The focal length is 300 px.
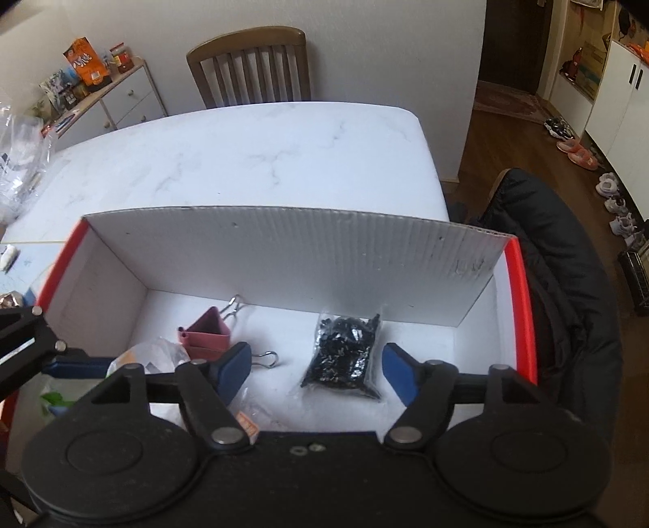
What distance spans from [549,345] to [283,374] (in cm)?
20.6

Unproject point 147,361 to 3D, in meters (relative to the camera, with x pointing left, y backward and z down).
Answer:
(0.088, -0.134, 0.043)

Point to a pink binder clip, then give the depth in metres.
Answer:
(207, 334), 0.173 metres

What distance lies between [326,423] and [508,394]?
0.136m

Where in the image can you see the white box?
[283,252]

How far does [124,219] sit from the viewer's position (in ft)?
0.555

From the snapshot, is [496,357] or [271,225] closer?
[496,357]

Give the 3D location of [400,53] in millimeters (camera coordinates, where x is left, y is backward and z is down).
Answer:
(-277, -782, -757)

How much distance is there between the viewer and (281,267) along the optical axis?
0.184 meters

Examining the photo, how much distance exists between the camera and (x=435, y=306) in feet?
0.614

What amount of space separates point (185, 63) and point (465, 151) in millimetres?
1475

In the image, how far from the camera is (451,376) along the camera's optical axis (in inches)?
3.41

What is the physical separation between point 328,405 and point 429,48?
107.8cm

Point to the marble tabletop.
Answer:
[252,154]

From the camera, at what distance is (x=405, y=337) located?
0.687ft

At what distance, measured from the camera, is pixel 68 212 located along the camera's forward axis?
0.367 meters

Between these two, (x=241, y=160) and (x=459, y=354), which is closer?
(x=459, y=354)

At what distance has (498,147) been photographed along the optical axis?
1.474 meters

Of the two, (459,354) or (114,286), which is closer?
(459,354)

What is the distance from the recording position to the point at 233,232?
16.4 centimetres
